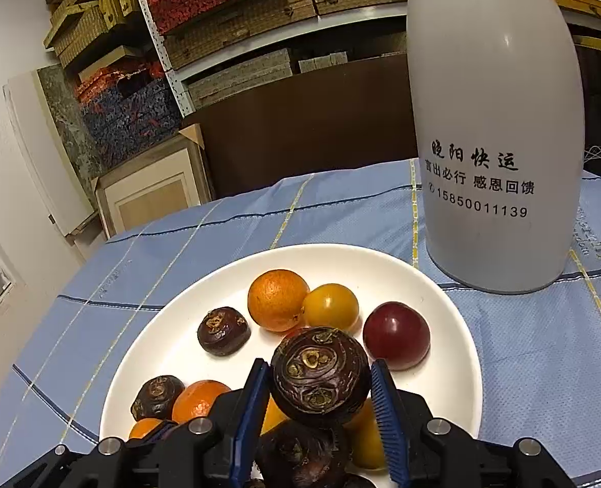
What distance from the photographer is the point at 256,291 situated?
21.7 centimetres

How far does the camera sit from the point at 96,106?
1155 millimetres

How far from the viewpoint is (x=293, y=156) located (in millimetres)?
1029

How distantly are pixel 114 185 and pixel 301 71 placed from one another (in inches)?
35.97

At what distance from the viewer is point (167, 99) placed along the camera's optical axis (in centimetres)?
109.7

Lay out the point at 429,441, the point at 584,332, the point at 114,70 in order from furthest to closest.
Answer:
the point at 114,70
the point at 584,332
the point at 429,441

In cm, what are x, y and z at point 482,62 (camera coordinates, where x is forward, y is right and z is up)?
(13.5, 9.9, 10.8)

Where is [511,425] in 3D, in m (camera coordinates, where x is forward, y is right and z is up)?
(0.124, 0.119, -0.098)

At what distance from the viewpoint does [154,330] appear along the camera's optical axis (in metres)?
0.243

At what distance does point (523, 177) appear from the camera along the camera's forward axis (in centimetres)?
15.3

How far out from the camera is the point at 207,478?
0.056 metres

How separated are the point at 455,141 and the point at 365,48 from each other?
3.015 ft

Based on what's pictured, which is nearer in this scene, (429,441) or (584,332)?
(429,441)

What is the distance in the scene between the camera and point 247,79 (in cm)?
98.1

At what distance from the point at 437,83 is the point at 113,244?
0.632m

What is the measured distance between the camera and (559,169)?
0.473ft

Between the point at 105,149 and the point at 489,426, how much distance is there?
1656mm

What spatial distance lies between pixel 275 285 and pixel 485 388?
0.154 metres

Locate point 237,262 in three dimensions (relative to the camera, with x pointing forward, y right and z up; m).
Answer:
(0.279, -0.057, -0.016)

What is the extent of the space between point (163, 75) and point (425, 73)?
1243 mm

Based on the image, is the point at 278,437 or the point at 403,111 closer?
the point at 278,437

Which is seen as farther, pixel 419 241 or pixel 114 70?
pixel 114 70

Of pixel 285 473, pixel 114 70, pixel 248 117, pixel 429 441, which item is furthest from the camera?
pixel 114 70
